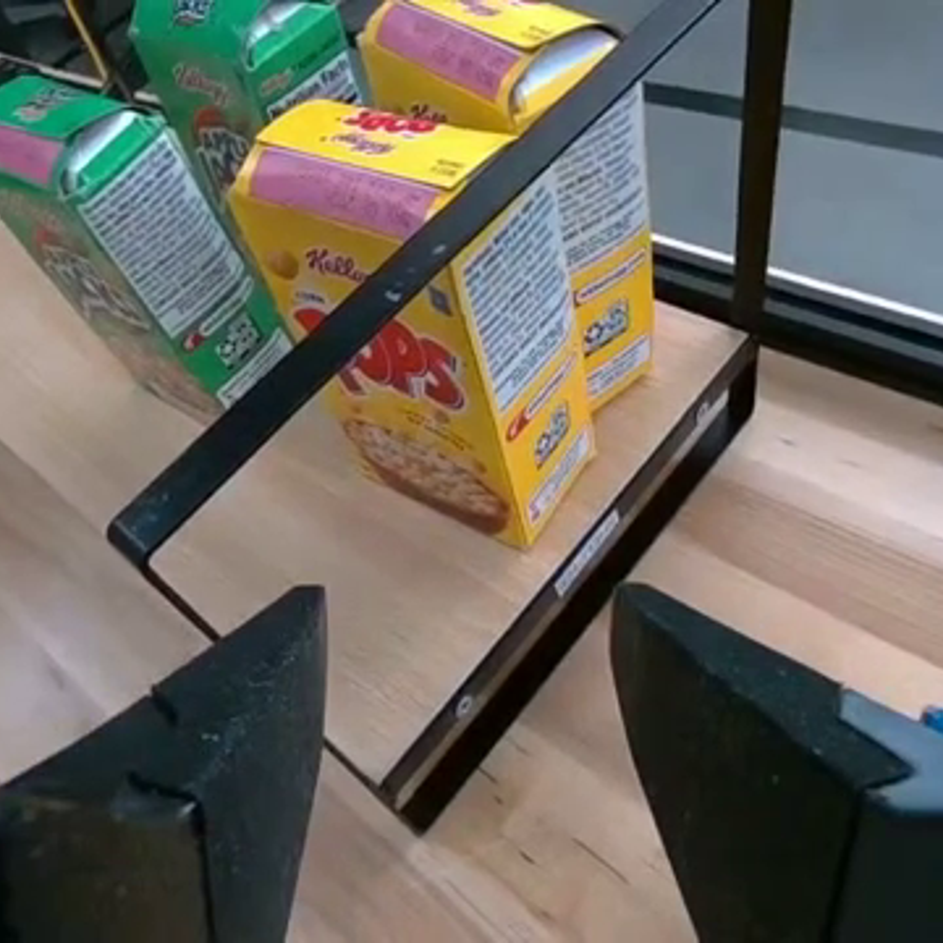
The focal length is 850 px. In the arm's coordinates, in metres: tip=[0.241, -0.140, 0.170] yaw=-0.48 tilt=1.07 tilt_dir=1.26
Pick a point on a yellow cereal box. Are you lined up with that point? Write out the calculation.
Yellow cereal box: pixel (462, 407)
Going straight down, the gripper lands at: (615, 923)
Offset right in the picture ≈ -0.014 m
Offset up in the picture ≈ 0.100 m
Picture right, in the arm's axes = (cos(yaw), sin(yaw)) = (cos(-0.48), sin(-0.48)) = (0.887, -0.462)
Picture up, in the arm's axes = (-sin(yaw), cos(yaw)) = (0.462, 0.887)
Move = offset right × picture right + offset up × picture up = -0.014 × (0.887, -0.462) + 0.100 × (0.462, 0.887) = (0.034, 0.095) m
Target = tip + move = (0.241, -0.140) + (0.034, 0.095) = (0.275, -0.045) m
Length of the move = √(0.034² + 0.095²) = 0.101 m
Lined up (within 0.02 m)? 0.101 ≥ 0.02, so no
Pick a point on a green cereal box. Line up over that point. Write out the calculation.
Green cereal box: pixel (64, 155)
Going straight down, the gripper lands at: (615, 923)
Offset right in the picture ≈ -0.112 m
Offset up in the picture ≈ 0.165 m
Picture right, in the arm's axes = (cos(yaw), sin(yaw)) = (cos(-0.48), sin(-0.48)) = (0.887, -0.462)
Picture up, in the arm's axes = (-sin(yaw), cos(yaw)) = (0.462, 0.887)
Move = offset right × picture right + offset up × picture up = -0.112 × (0.887, -0.462) + 0.165 × (0.462, 0.887) = (-0.023, 0.198) m
Target = tip + move = (0.241, -0.140) + (-0.023, 0.198) = (0.218, 0.058) m
Length of the move = √((-0.023)² + 0.198²) = 0.199 m
Already lined up (within 0.02 m)? 0.199 ≥ 0.02, so no
